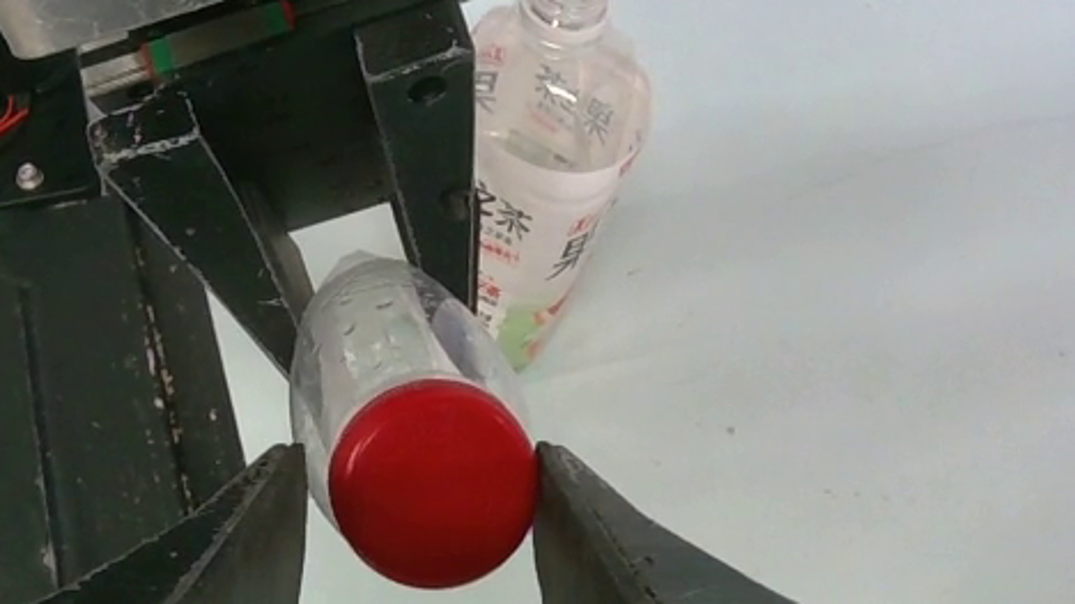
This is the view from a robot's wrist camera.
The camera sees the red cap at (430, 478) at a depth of 13.1 cm.
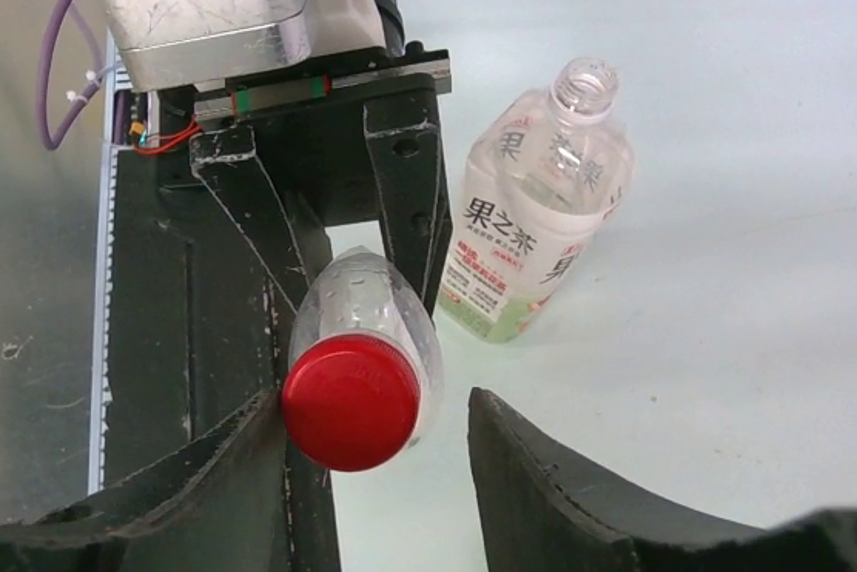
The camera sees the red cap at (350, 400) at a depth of 13.6 cm.
